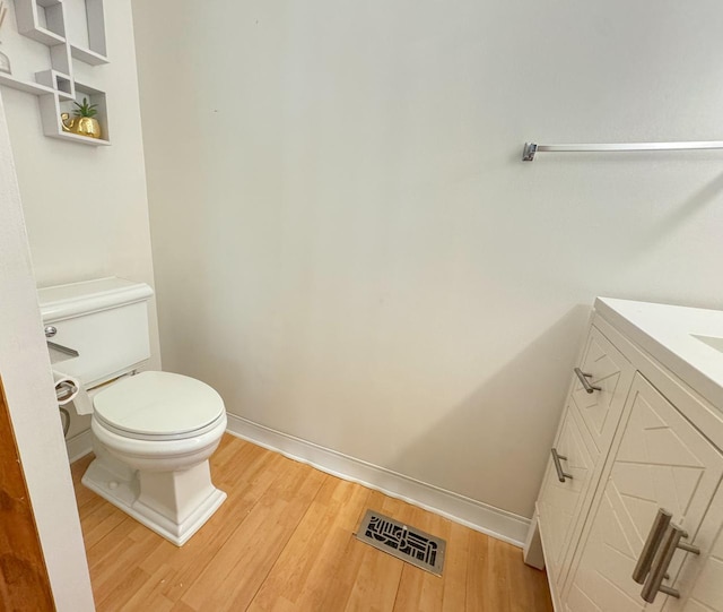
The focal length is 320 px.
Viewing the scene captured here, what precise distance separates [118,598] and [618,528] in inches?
53.6

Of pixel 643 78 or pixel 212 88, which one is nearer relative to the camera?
pixel 643 78

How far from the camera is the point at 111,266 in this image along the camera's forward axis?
58.7 inches

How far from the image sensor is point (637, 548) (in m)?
0.56

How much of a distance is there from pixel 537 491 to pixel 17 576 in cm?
139

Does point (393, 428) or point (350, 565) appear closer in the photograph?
point (350, 565)

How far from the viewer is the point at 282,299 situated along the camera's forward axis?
4.63 feet

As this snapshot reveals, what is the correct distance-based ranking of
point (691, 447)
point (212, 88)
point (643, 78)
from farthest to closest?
point (212, 88)
point (643, 78)
point (691, 447)

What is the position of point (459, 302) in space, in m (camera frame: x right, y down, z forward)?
(0.35, -0.01, 1.15)

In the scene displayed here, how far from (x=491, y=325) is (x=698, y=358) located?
603 millimetres

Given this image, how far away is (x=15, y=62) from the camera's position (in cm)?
108

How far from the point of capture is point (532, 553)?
1.16 metres

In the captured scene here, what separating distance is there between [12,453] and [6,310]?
0.69ft

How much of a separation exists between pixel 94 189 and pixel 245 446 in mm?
1363

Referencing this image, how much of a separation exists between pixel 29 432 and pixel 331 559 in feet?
3.34

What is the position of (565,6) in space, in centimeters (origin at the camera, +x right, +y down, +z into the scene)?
(56, -82, 88)

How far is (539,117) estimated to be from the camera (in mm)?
952

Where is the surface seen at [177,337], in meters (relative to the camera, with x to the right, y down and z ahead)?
(-0.98, 0.17, 1.72)

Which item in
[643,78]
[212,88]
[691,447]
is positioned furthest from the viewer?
[212,88]

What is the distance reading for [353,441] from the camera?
144 centimetres

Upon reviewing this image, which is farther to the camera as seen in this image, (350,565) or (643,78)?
(350,565)

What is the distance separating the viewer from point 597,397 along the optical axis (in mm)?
812

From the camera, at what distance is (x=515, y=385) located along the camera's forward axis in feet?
3.73
